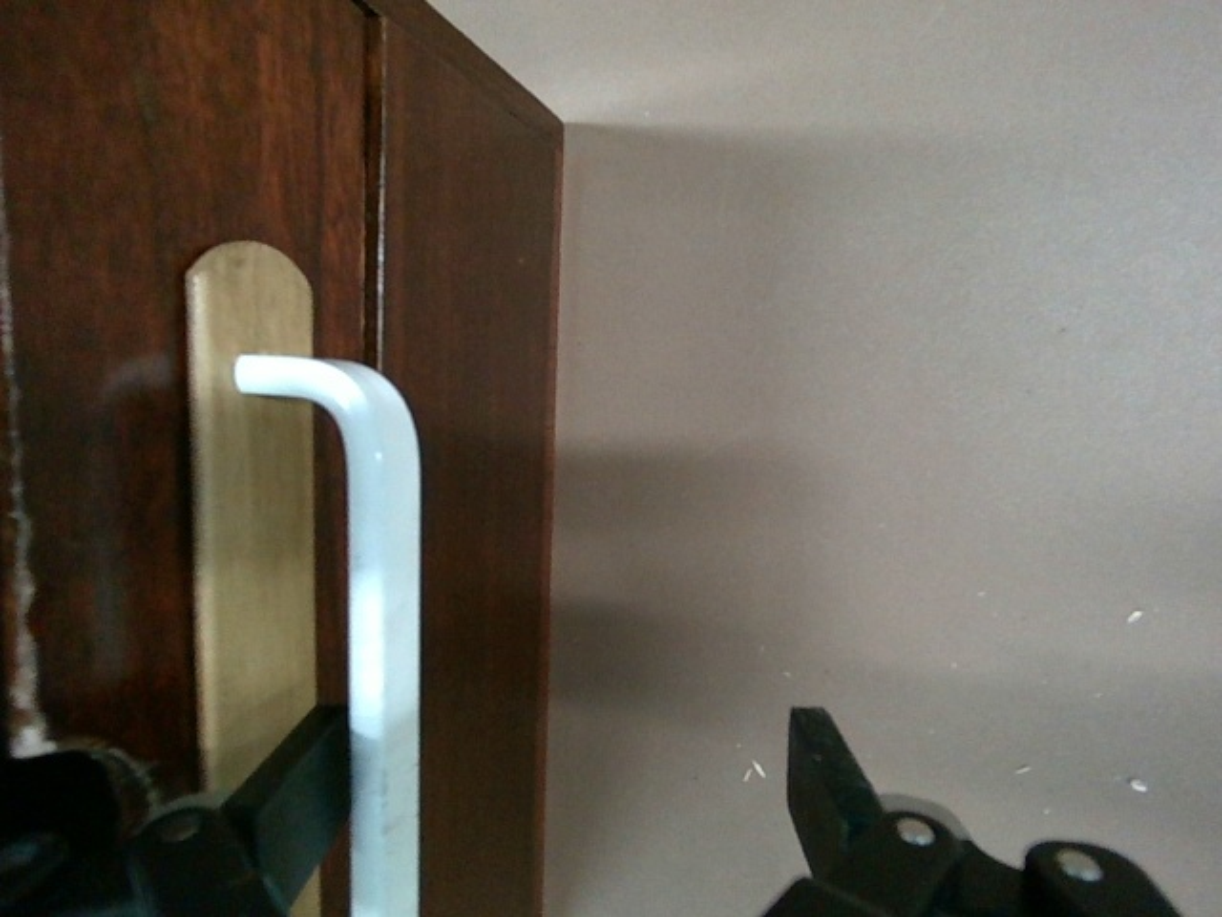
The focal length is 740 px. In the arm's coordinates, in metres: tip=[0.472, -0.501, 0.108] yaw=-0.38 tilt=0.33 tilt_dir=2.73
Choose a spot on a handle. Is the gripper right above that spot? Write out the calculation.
Handle: pixel (367, 405)
Where the gripper would land: (690, 610)
Error right in the image ~ -0.022 m
Error up in the image ~ 0.075 m
Image right, in the arm's axes = (cos(yaw), sin(yaw)) = (cos(-0.38), sin(-0.38)) = (0.929, -0.371)
Image up, in the arm's axes = (-sin(yaw), cos(yaw)) = (0.371, 0.929)
Move = error right * image right + error up * image up = -0.022 * (0.929, -0.371) + 0.075 * (0.371, 0.929) = (0.007, 0.078) m
Target = tip + move = (0.472, -0.501) + (0.007, 0.078) = (0.479, -0.423) m
Distance to move = sqrt(0.007**2 + 0.078**2) = 0.078 m
Lined up (within 0.02 m)? 0.078 >= 0.02, so no
